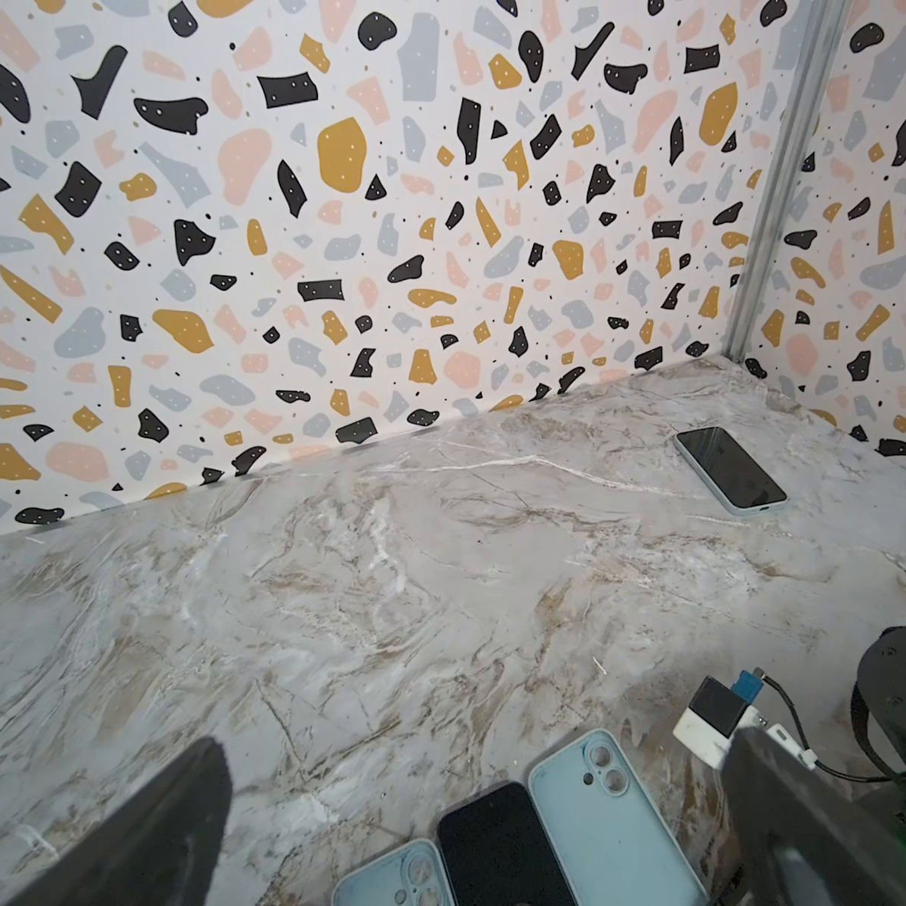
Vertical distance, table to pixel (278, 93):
38 cm
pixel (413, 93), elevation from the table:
37 cm
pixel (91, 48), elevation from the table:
42 cm
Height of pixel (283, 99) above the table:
37 cm
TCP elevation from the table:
32 cm
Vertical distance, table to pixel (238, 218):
28 cm
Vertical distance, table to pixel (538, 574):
0 cm
